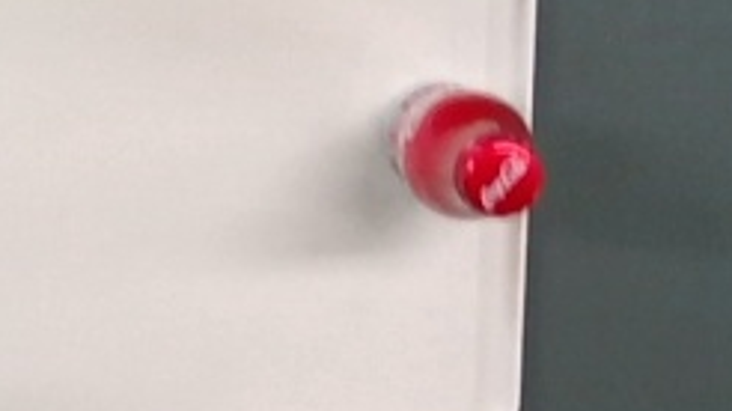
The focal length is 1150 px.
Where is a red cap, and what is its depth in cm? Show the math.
Pixel: (498, 171)
Edge pixels: (459, 190), (543, 162)
Apparent size = sqrt((543 - 459)^2 + (190 - 162)^2) = 89 px
Physical size ≈ 3.0 cm
Depth = focal length * physical size / apparent size = 1150 * 3.0 / 89 = 38.8 cm
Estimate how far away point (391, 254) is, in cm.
57.6
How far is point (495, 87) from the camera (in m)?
0.560
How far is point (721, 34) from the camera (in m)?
0.555
